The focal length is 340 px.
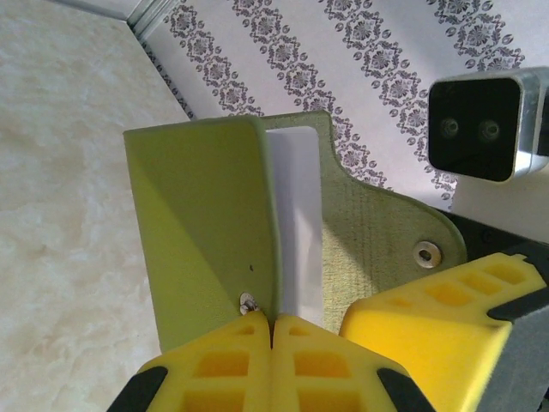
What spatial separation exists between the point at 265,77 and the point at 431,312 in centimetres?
64.3

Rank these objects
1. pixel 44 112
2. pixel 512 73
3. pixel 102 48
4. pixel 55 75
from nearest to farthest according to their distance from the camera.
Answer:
1. pixel 512 73
2. pixel 44 112
3. pixel 55 75
4. pixel 102 48

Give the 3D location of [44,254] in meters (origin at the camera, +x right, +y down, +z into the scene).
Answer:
(-0.215, 0.044, 0.320)

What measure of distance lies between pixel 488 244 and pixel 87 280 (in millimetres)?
347

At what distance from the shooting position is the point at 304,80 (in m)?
0.637

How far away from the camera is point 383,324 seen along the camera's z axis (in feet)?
0.292

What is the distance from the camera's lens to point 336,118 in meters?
0.638

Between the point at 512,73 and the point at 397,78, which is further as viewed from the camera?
the point at 397,78

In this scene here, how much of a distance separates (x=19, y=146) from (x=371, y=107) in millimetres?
532

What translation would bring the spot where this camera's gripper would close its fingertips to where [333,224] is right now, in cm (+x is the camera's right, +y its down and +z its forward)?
(2.8, -2.7, 5.5)

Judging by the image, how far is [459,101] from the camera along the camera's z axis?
0.140m

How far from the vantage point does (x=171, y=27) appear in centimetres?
69.6

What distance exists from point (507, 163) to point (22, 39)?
541mm

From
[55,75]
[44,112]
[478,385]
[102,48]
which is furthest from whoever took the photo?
[102,48]

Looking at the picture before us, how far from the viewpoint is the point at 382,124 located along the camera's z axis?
61.3cm

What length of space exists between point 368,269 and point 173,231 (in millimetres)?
89

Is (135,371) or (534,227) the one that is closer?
(534,227)

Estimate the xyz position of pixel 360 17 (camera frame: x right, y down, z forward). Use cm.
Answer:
(15.8, -32.9, 57.5)

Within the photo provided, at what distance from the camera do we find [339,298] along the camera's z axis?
0.156 meters

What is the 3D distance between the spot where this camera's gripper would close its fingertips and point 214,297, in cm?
3.2

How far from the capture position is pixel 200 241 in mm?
117

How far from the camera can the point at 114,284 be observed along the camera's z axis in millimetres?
362

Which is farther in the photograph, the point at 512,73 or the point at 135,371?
the point at 135,371

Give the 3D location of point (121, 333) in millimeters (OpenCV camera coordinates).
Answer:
(-150, 127, 342)

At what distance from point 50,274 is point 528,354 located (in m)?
0.358

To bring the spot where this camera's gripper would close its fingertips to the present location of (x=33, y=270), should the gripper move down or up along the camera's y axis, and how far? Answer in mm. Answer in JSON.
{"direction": "down", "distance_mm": 23}

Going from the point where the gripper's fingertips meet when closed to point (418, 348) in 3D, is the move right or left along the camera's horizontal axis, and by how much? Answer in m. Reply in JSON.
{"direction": "right", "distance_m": 0.038}
